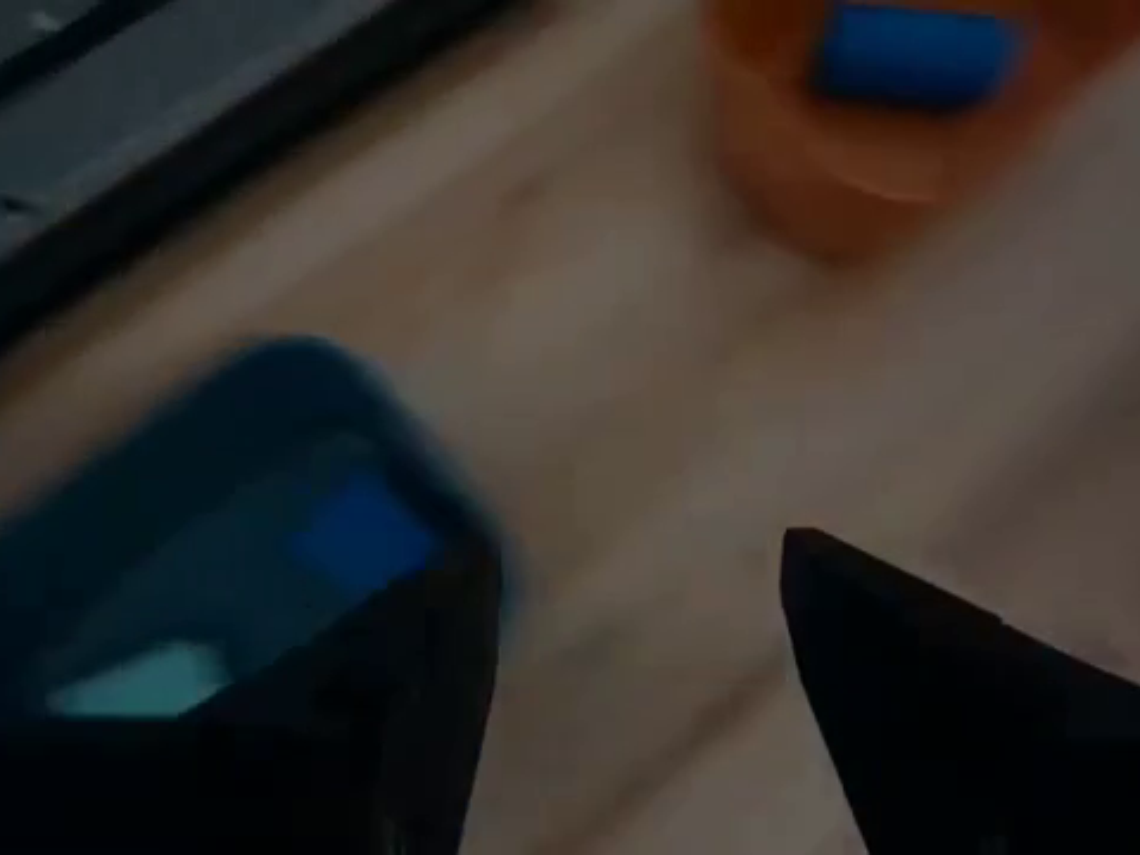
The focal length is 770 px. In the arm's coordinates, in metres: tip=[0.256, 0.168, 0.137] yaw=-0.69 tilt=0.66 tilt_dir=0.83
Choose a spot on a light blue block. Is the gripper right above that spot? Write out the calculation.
Light blue block: at (127, 685)
Spot straight below the gripper: (600, 633)
Error right in the image ≈ -0.145 m
Error up in the image ≈ -0.016 m
Image right, in the arm's axes = (cos(yaw), sin(yaw)) = (cos(-0.69), sin(-0.69)) = (0.771, -0.637)
Image up, in the arm's axes = (-sin(yaw), cos(yaw)) = (0.637, 0.771)
Move = error right × image right + error up × image up = -0.145 × (0.771, -0.637) + (-0.016) × (0.637, 0.771) = (-0.122, 0.080) m
Goal = tip + move = (0.256, 0.168) + (-0.122, 0.080) = (0.134, 0.248) m
Length of the move = √((-0.122)² + 0.080²) = 0.146 m
Lined up (within 0.02 m)? 0.146 ≥ 0.02, so no
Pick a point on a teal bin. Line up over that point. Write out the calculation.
Teal bin: at (174, 571)
Spot straight below the gripper: (600, 633)
Error right in the image ≈ -0.135 m
Error up in the image ≈ 0.019 m
Image right, in the arm's axes = (cos(yaw), sin(yaw)) = (cos(-0.69), sin(-0.69)) = (0.771, -0.637)
Image up, in the arm's axes = (-sin(yaw), cos(yaw)) = (0.637, 0.771)
Move = error right × image right + error up × image up = -0.135 × (0.771, -0.637) + 0.019 × (0.637, 0.771) = (-0.092, 0.101) m
Goal = tip + move = (0.256, 0.168) + (-0.092, 0.101) = (0.164, 0.269) m
Length of the move = √((-0.092)² + 0.101²) = 0.137 m
Already lined up (within 0.02 m)? 0.137 ≥ 0.02, so no
